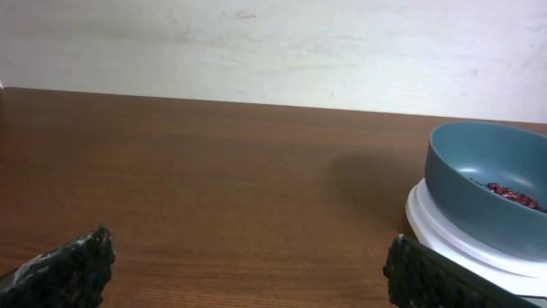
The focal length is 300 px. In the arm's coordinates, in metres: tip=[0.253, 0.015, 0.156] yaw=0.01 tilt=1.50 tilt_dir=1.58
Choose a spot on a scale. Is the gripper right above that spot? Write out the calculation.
Scale: pixel (517, 274)
Spot straight below the gripper: below the image
Offset right in the image ≈ 0.240 m
Offset up in the image ≈ 0.104 m
Image right, in the arm's axes = (cos(yaw), sin(yaw)) = (cos(0.01), sin(0.01)) = (1.000, 0.010)
Image up, in the arm's axes = (-sin(yaw), cos(yaw)) = (-0.010, 1.000)
Move = offset right × image right + offset up × image up = 0.240 × (1.000, 0.010) + 0.104 × (-0.010, 1.000) = (0.239, 0.106) m
Target = tip + move = (0.253, 0.015) + (0.239, 0.106) = (0.492, 0.121) m
Distance to move = √(0.239² + 0.106²) = 0.261 m
Lined up (within 0.02 m)? 0.261 ≥ 0.02, so no
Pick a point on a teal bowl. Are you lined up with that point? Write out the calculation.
Teal bowl: pixel (483, 153)
Spot straight below the gripper: below the image
Offset right in the image ≈ 0.279 m
Offset up in the image ≈ 0.236 m
Image right, in the arm's axes = (cos(yaw), sin(yaw)) = (cos(0.01), sin(0.01)) = (1.000, 0.010)
Image up, in the arm's axes = (-sin(yaw), cos(yaw)) = (-0.010, 1.000)
Move = offset right × image right + offset up × image up = 0.279 × (1.000, 0.010) + 0.236 × (-0.010, 1.000) = (0.277, 0.239) m
Target = tip + move = (0.253, 0.015) + (0.277, 0.239) = (0.530, 0.254) m
Distance to move = √(0.277² + 0.239²) = 0.366 m
Lined up (within 0.02 m)? 0.366 ≥ 0.02, so no
